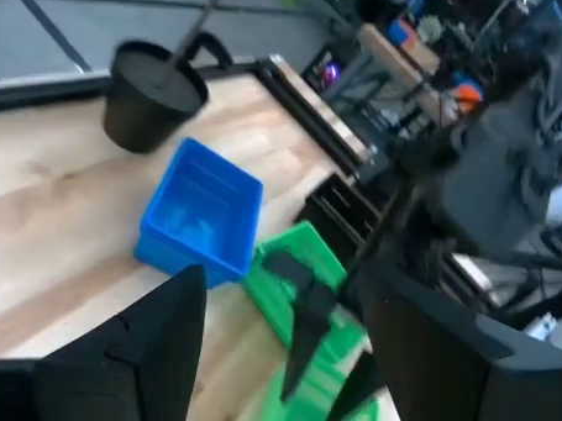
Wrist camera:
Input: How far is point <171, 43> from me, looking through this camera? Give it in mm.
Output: 2439 millimetres
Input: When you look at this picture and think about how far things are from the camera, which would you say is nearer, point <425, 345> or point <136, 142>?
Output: point <425, 345>
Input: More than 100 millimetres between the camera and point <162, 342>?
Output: no
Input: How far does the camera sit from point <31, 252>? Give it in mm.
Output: 336 millimetres
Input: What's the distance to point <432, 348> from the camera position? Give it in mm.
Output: 74 millimetres
